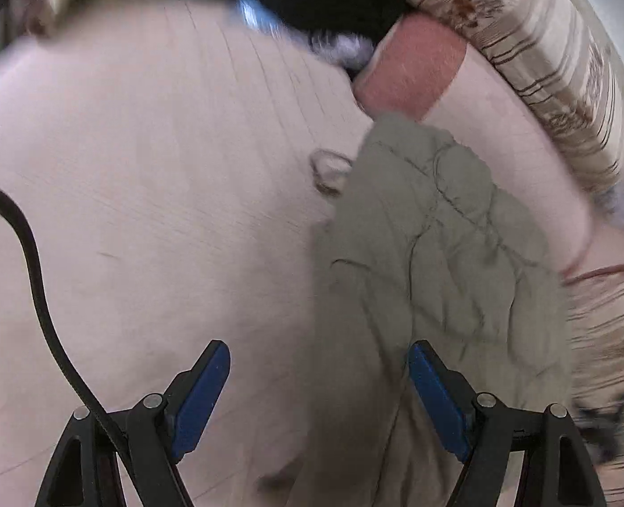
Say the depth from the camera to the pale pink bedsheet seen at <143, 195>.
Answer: 6.3 inches
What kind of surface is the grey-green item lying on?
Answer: It is lying on a pale pink fabric surface that looks like a bed or other padded furniture.
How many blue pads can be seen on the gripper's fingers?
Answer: Two blue pads can be seen, one on each finger.
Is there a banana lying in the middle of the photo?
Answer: No, there is no banana in the middle of the photo.
